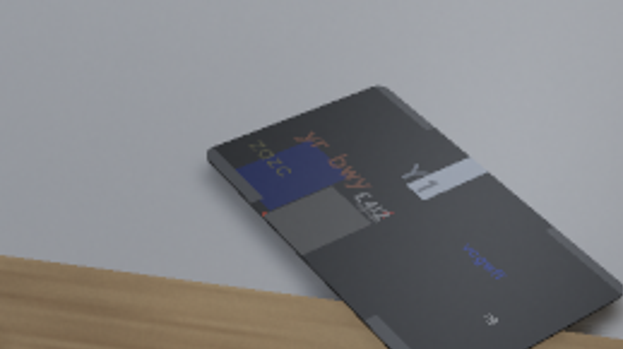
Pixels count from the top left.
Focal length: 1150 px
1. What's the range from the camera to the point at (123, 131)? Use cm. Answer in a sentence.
The point at (123, 131) lies at roughly 27.9 centimeters from the camera.
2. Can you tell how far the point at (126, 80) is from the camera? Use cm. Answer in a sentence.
The range from the camera to the point at (126, 80) is 29.4 centimeters.
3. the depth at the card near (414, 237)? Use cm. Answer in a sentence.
The card near (414, 237) is at a depth of 25.3 centimeters.
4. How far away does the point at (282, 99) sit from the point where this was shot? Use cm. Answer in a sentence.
From where the picture was taken, the point at (282, 99) is about 29.3 centimeters away.
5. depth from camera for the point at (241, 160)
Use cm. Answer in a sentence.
The distance between the camera and the point at (241, 160) comes out to 26.9 centimeters.
